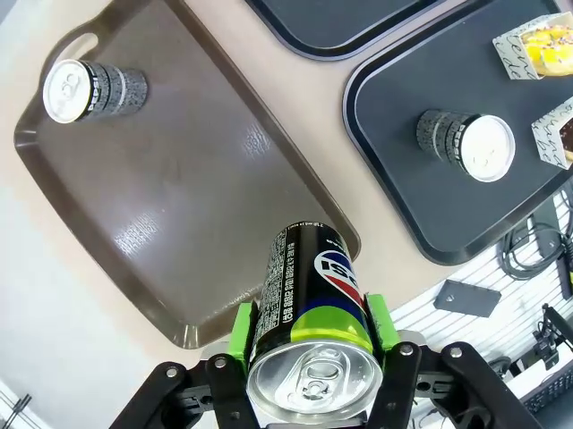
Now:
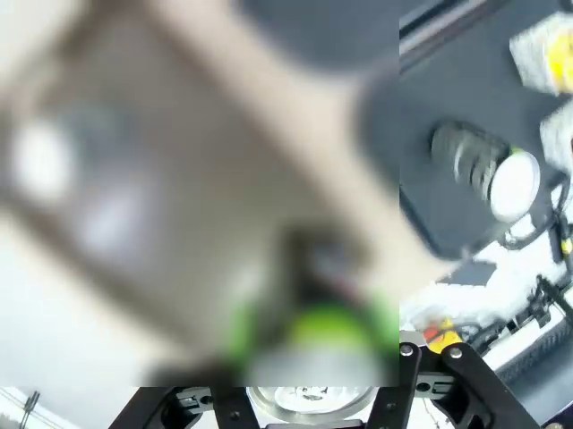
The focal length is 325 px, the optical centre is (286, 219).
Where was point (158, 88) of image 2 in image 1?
[170, 63]
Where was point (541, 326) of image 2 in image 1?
[548, 368]
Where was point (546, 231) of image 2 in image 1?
[554, 261]
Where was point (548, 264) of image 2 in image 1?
[557, 299]
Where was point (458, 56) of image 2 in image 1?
[441, 50]
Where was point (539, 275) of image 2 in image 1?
[545, 305]
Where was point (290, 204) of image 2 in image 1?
[277, 181]
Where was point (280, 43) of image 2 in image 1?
[276, 31]
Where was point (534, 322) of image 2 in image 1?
[541, 363]
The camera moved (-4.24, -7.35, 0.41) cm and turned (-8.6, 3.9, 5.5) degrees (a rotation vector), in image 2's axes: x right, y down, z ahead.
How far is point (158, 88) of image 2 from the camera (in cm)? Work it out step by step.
In image 1: (170, 63)
Lens distortion: too large to triangulate
Depth by eye ~ 25.5 cm
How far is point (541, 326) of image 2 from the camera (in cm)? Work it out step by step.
In image 1: (548, 368)
Lens distortion: too large to triangulate
Depth by eye ~ 68.6 cm
